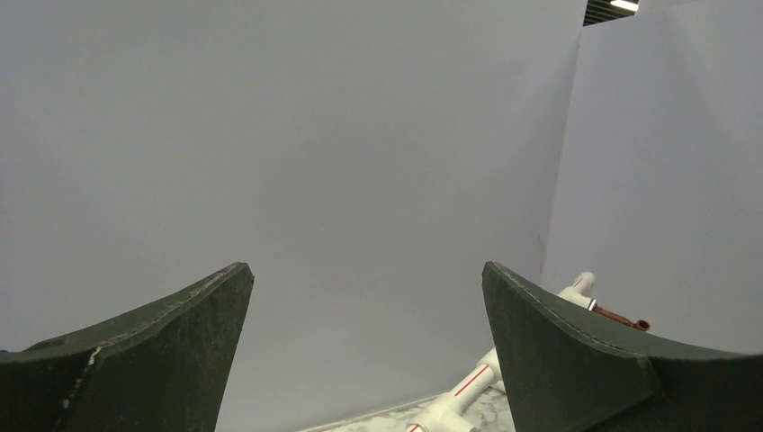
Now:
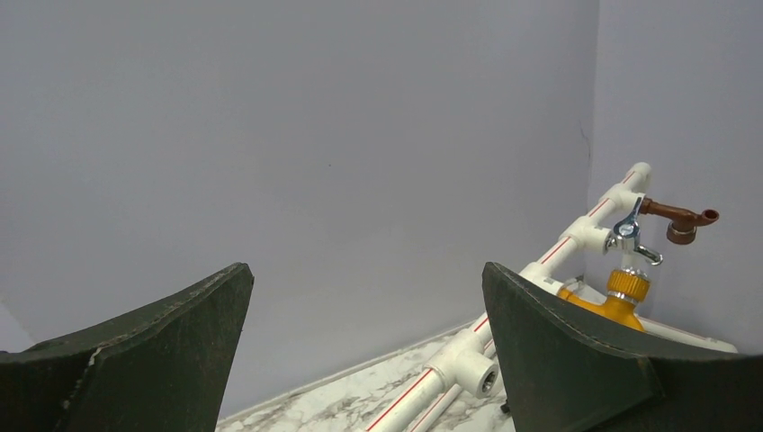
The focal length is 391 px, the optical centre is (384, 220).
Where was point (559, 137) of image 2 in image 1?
[520, 238]
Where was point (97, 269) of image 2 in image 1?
[61, 281]
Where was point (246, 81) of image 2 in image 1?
[268, 133]
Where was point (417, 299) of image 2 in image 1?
[373, 368]
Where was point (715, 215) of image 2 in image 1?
[647, 325]
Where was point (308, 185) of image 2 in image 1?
[298, 238]
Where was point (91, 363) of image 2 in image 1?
on the gripper
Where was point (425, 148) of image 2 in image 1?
[408, 225]
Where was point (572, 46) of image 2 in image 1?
[541, 165]
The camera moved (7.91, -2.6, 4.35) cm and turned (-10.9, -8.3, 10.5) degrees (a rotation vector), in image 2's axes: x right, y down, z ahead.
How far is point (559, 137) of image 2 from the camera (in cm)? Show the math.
Match in image 1: (520, 238)
Lens distortion: small
With the camera's turn undone = (520, 238) rotated by (10.9, 8.3, -10.5) degrees = (584, 129)
Shift in x = 584 - 559 = 25 px
Pixels from centre = 584 - 384 = 200 px
Depth = (focal length * move right - pixels from centre * move ahead) / shift = (391 * 7.91 - 200 * 4.35) / 25 = (3092.81 - 870) / 25 = 2222.81 / 25 = 88.9 cm
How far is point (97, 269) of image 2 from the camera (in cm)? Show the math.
Match in image 1: (61, 281)
Lens distortion: small
With the camera's turn undone = (61, 281) rotated by (10.9, 8.3, -10.5) degrees = (160, 250)
Shift in x = 160 - 97 = 63 px
Pixels from centre = 160 - 384 = -224 px
Depth = (focal length * move right - pixels from centre * move ahead) / shift = (391 * 7.91 - (-224) * 4.35) / 63 = (3092.81 - (-974.4)) / 63 = 4067.21 / 63 = 64.6 cm
